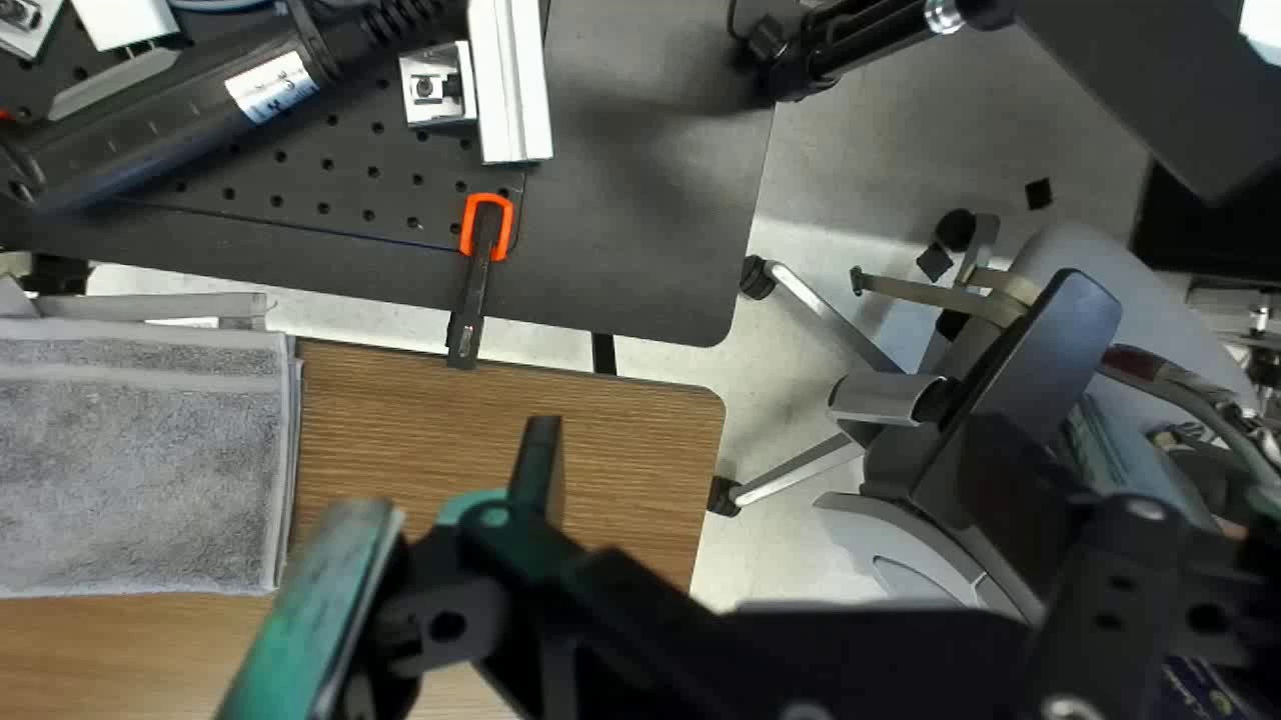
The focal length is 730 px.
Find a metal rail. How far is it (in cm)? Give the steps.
Position in the image: (509, 79)
Endpoints: (476, 83), (545, 77)
Apparent size = √((545 − 476)² + (83 − 77)²) = 69 px
Real size ≈ 3.8 cm
Depth = focal length × real size ÷ apparent size = 730 × 3.8 ÷ 69 = 40.2 cm
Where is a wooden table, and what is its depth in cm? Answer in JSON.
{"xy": [400, 419], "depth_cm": 46.8}
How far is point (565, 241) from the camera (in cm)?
46.0
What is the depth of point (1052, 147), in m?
1.295
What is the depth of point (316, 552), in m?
0.103
